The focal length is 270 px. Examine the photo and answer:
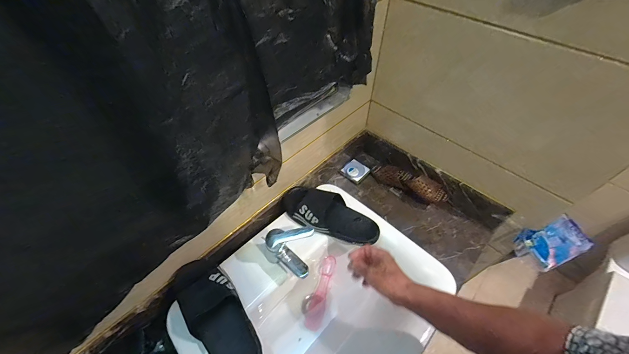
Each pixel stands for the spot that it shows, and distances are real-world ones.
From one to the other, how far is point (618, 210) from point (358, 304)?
1.13 meters

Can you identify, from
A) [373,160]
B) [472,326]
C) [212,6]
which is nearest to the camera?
[212,6]

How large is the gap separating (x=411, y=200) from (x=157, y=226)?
2.472 ft

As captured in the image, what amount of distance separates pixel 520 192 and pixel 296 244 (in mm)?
620

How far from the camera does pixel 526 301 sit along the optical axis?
133.8 cm

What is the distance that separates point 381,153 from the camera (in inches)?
40.23

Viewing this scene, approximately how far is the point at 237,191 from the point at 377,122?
591 millimetres

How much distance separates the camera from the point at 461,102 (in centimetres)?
71.4

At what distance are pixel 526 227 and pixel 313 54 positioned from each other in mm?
757

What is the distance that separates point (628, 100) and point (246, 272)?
2.747 feet

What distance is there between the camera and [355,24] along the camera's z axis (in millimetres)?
508

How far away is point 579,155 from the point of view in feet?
2.10

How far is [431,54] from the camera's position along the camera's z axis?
27.06 inches

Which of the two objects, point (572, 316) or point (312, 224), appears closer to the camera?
point (312, 224)

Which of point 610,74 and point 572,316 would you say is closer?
point 610,74

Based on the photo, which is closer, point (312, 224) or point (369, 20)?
point (369, 20)

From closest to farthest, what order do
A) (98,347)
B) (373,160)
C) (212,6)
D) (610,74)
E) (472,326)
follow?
(212,6), (472,326), (610,74), (98,347), (373,160)

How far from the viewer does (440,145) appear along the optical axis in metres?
0.82

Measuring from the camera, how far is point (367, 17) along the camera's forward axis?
0.48m

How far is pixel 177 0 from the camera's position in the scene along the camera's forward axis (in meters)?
0.29

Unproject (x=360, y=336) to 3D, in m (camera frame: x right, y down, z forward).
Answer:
(0.112, 0.391, 0.651)

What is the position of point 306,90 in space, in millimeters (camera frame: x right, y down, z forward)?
(-16, -185, 569)

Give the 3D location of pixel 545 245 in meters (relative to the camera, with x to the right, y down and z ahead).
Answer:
(0.680, 0.200, 0.781)
